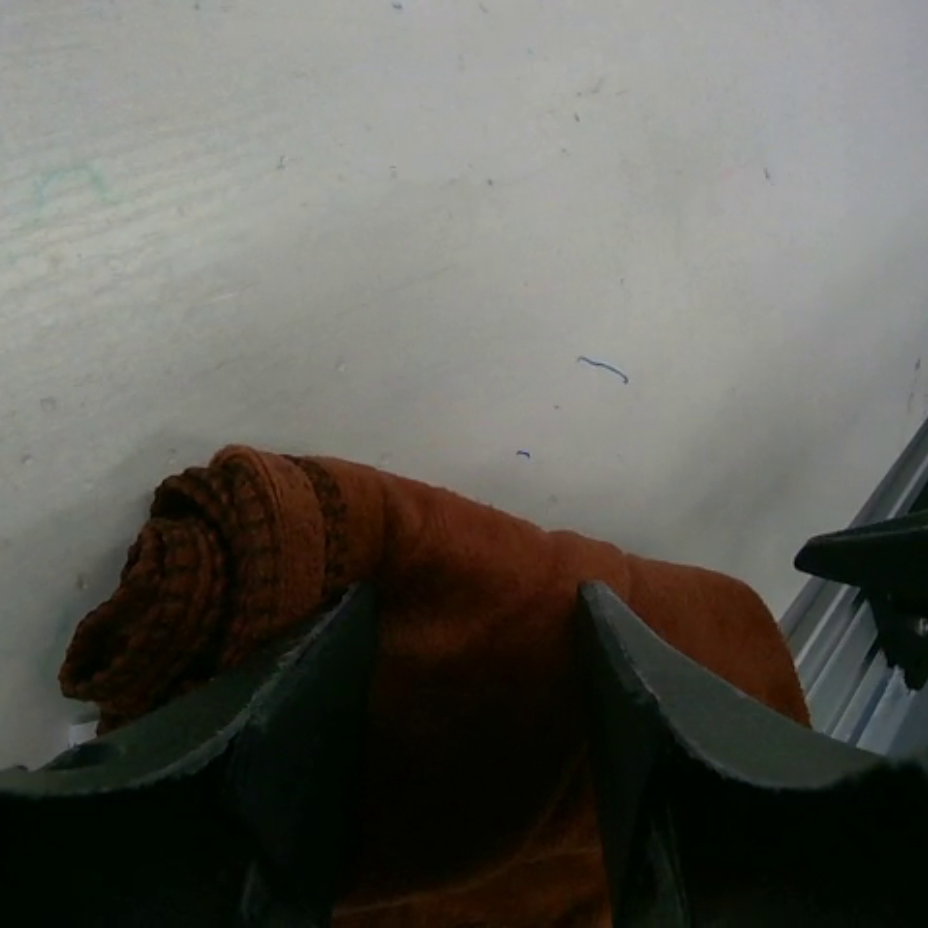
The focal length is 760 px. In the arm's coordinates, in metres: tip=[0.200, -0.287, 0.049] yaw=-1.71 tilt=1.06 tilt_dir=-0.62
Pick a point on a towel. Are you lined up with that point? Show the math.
Towel: at (480, 836)
Where the gripper would land if lowered vertically: (470, 593)
Gap right in the picture ≈ -0.001 m
Gap up in the picture ≈ -0.047 m
Picture right, in the arm's axes = (cos(yaw), sin(yaw)) = (cos(-1.71), sin(-1.71)) = (-0.139, -0.990)
Picture up, in the arm's axes = (-sin(yaw), cos(yaw)) = (0.990, -0.139)
Move = gap right · picture right + gap up · picture up = -0.001 · (-0.139, -0.990) + (-0.047) · (0.990, -0.139) = (-0.046, 0.008) m
Goal = tip + move = (0.200, -0.287) + (-0.046, 0.008) = (0.154, -0.279) m
Length of the move = √((-0.046)² + 0.008²) = 0.047 m
Lined up (within 0.02 m)? 0.047 ≥ 0.02, so no
